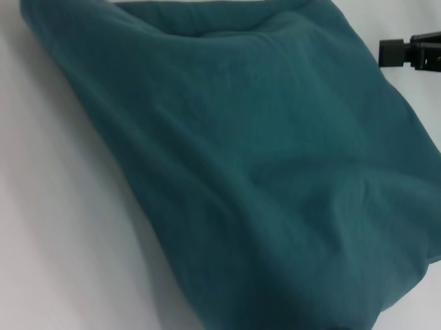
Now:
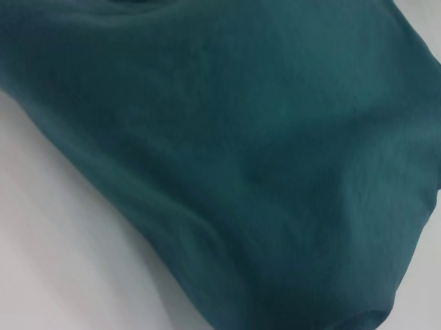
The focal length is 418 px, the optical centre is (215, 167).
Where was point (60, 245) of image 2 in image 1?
[77, 303]
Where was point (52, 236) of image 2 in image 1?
[71, 294]
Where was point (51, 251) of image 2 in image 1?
[68, 309]
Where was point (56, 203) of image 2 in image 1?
[76, 262]
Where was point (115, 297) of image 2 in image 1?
out of view
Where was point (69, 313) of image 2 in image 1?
out of view
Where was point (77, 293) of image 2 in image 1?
out of view
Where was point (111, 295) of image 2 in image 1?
out of view
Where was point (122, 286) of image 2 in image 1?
out of view
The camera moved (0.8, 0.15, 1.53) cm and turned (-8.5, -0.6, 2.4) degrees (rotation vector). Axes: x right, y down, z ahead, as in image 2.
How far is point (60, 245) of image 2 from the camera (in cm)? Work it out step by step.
Match in image 1: (77, 303)
Lens distortion: small
With the camera's turn undone = (77, 303) rotated by (8.5, 0.6, -2.4) degrees = (91, 242)
Parallax in x = 91 − 60 = 31 px
Pixels from centre = 91 − 215 = -124 px
Depth = (focal length × move right − pixels from centre × move ahead) / parallax = (418 × 0.8 − (-124) × 1.53) / 31 = (334.4 − (-189.72)) / 31 = 524.12 / 31 = 16.9 cm
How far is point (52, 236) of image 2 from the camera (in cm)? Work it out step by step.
Match in image 1: (71, 294)
Lens distortion: small
With the camera's turn undone = (71, 294) rotated by (8.5, 0.6, -2.4) degrees = (85, 234)
Parallax in x = 85 − 52 = 33 px
Pixels from centre = 85 − 215 = -130 px
Depth = (focal length × move right − pixels from centre × move ahead) / parallax = (418 × 0.8 − (-130) × 1.53) / 33 = (334.4 − (-198.9)) / 33 = 533.3 / 33 = 16.2 cm
